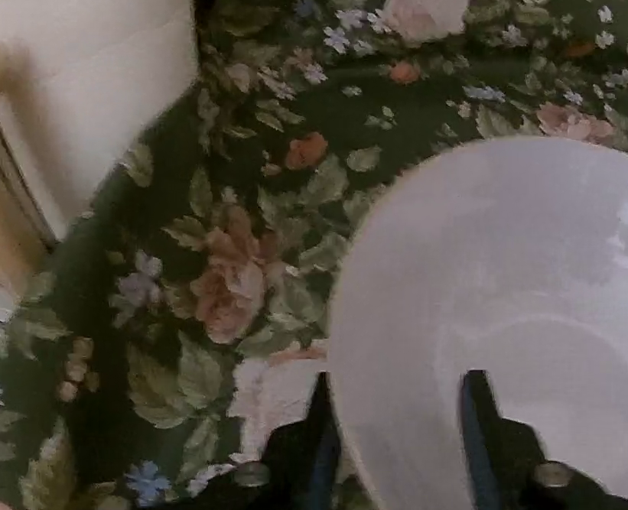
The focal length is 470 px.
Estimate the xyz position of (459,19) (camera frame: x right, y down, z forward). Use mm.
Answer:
(78, -137, 237)

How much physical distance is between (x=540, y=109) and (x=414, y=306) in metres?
0.194

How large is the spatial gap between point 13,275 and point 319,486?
0.359ft

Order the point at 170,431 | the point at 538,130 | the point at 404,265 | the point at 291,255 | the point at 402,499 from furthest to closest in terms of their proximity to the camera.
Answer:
the point at 538,130 → the point at 291,255 → the point at 170,431 → the point at 404,265 → the point at 402,499

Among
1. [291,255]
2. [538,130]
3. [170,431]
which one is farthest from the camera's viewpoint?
[538,130]

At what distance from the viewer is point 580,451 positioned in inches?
4.91

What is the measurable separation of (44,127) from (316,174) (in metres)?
0.125

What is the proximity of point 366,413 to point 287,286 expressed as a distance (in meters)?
0.083

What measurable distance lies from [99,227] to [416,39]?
0.205 meters

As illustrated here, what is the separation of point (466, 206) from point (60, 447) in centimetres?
14.2

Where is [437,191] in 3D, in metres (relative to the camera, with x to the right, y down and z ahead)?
(0.037, -0.019, 0.136)

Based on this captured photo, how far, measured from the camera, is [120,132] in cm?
14.1

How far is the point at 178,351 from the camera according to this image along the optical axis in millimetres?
170

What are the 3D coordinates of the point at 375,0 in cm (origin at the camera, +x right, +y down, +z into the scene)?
(2.8, -14.1, 23.2)

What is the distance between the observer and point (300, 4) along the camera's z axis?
0.234 m

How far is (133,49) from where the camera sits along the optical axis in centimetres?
12.8

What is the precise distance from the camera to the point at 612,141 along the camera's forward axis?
24.5 cm

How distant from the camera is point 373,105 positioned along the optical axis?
0.249 meters

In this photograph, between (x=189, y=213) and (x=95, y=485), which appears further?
(x=189, y=213)

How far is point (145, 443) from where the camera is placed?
151 mm

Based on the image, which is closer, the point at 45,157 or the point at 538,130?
the point at 45,157

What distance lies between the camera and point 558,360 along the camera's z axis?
5.70 inches

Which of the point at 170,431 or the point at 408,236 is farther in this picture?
the point at 170,431
